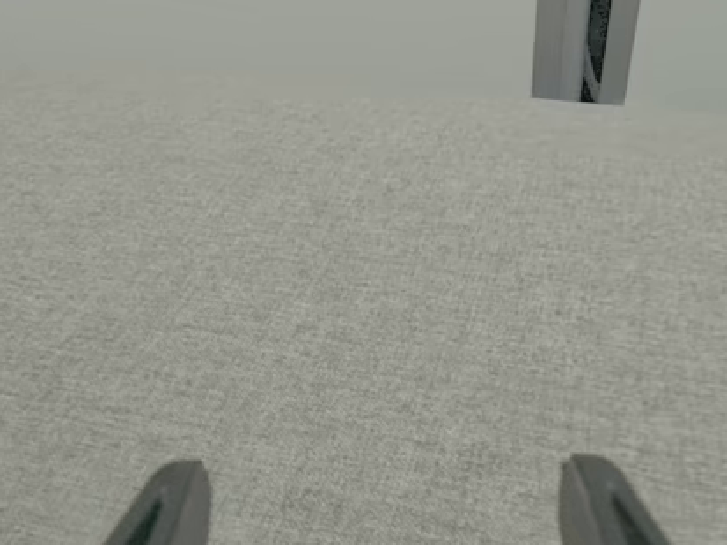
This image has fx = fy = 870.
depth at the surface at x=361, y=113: 32 cm
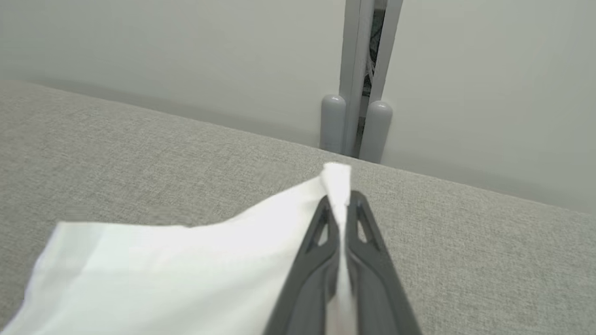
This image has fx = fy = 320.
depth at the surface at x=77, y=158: 23 cm
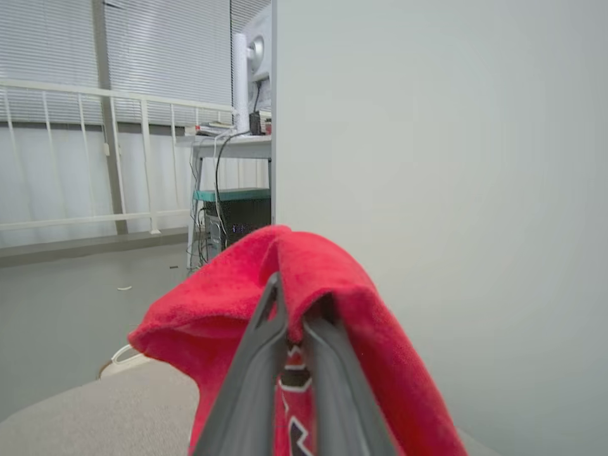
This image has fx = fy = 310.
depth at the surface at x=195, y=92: 228 cm
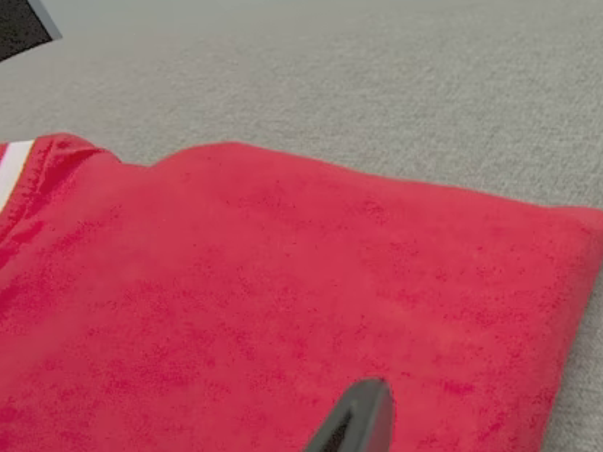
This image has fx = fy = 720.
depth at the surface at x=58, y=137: 29 cm
